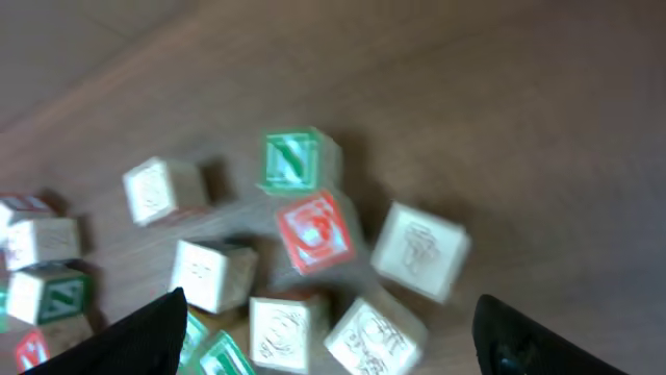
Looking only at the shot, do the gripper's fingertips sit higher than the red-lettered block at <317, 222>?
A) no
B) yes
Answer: A
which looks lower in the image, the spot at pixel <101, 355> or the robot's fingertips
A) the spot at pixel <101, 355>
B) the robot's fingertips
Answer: A
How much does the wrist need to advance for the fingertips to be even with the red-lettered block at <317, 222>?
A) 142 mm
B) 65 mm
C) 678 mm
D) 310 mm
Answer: B
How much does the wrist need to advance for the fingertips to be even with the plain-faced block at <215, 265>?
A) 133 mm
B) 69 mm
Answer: B
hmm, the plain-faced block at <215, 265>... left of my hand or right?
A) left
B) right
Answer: A
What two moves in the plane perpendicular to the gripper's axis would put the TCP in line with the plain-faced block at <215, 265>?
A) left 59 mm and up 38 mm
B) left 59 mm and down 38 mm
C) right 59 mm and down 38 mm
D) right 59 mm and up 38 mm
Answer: B
